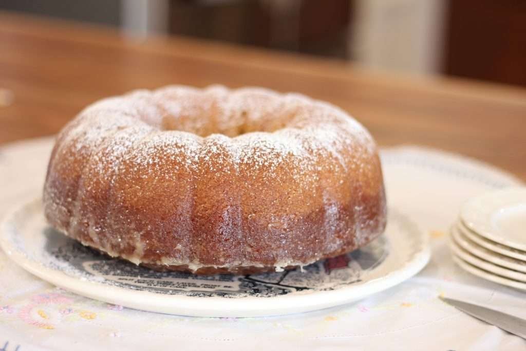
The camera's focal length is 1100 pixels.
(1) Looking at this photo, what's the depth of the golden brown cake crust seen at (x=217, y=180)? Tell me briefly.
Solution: The camera is 787 mm from the golden brown cake crust seen at (x=217, y=180).
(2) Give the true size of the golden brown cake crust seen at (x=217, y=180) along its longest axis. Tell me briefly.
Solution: Maybe 245 mm.
